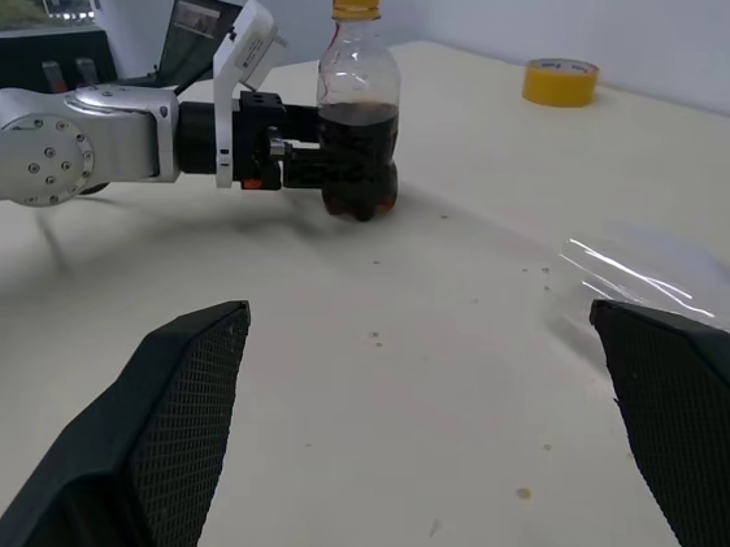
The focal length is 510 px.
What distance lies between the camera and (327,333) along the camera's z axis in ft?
0.927

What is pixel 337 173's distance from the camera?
0.352 meters

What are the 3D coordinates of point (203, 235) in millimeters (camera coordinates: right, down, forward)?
(-114, -26, 362)

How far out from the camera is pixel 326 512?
196mm

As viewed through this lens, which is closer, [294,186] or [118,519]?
[118,519]

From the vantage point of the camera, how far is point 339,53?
1.103 feet

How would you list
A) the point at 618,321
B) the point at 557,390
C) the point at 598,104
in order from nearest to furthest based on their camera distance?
1. the point at 618,321
2. the point at 557,390
3. the point at 598,104

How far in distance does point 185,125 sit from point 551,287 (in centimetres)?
25.3

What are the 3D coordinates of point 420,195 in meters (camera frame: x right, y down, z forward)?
(0.046, -0.063, 0.418)

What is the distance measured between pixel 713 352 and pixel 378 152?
301 mm

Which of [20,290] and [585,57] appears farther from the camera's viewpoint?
[585,57]

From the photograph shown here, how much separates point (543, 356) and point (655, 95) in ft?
1.820

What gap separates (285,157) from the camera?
0.332 m

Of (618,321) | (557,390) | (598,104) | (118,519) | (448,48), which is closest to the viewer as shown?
(118,519)

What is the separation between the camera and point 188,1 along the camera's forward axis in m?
0.937

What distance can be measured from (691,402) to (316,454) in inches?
6.73

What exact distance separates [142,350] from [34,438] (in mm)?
198

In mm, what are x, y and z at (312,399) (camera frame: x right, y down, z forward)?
(-25, 60, 243)

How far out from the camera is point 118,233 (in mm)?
364

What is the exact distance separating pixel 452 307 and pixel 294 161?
13.9 cm

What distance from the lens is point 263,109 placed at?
1.084ft

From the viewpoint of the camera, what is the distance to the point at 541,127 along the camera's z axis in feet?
1.829
